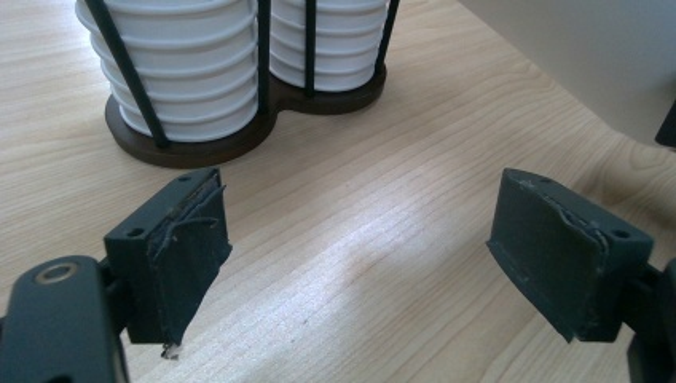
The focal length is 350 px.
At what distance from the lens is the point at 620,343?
0.545ft

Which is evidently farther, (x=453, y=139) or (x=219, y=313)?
(x=453, y=139)

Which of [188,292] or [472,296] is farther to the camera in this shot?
[472,296]

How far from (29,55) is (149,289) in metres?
0.299

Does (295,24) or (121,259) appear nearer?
(121,259)

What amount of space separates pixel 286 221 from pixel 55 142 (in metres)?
0.150

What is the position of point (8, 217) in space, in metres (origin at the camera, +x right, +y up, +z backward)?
(-0.164, -0.013, -0.172)

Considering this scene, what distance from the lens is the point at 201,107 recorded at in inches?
7.34

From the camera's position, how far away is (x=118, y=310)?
6.8cm

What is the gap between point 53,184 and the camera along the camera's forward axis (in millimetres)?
187

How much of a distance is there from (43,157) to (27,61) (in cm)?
11.2

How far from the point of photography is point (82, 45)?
27.7cm

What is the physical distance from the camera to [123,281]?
6.9cm

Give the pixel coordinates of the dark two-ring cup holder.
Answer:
(192, 147)

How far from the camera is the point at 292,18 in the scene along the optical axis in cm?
21.2

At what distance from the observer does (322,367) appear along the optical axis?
14.5 cm

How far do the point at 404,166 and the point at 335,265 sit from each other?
3.42 inches

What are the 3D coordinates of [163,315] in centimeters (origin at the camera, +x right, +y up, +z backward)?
(-3.7, -2.6, -7.3)
